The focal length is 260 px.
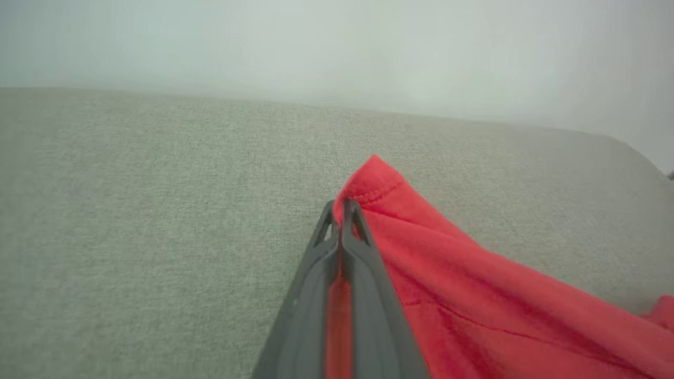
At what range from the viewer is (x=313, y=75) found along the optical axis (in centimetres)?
43.0

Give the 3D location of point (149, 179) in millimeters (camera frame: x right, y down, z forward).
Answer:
(-139, -15, 185)

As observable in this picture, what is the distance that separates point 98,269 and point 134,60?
1.215 ft

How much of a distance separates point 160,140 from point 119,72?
0.278 meters

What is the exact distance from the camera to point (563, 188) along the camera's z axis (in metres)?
0.291

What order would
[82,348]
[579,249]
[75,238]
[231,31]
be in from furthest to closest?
[231,31] → [579,249] → [75,238] → [82,348]

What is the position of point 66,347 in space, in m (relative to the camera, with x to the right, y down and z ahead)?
(-0.134, 0.073, 0.116)

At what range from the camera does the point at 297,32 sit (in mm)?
375

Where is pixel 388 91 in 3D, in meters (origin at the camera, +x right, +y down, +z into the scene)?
(0.096, -0.202, 0.475)

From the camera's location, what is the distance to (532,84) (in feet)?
1.644

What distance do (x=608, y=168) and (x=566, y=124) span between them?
32.6 cm

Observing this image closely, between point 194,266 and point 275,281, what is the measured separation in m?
0.049

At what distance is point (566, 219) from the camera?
25.4cm

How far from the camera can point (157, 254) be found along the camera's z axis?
0.151 metres

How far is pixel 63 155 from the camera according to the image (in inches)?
7.31

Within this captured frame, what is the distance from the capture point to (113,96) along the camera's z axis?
9.58 inches

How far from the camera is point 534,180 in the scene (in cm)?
28.7

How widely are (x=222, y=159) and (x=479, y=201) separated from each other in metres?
0.236

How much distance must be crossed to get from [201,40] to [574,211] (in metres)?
0.523

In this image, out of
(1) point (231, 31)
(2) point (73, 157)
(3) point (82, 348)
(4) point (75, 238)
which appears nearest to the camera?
(3) point (82, 348)

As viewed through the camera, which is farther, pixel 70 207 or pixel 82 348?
pixel 70 207

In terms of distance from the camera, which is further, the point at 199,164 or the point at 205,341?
the point at 199,164

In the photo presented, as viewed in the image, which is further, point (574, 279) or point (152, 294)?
point (574, 279)
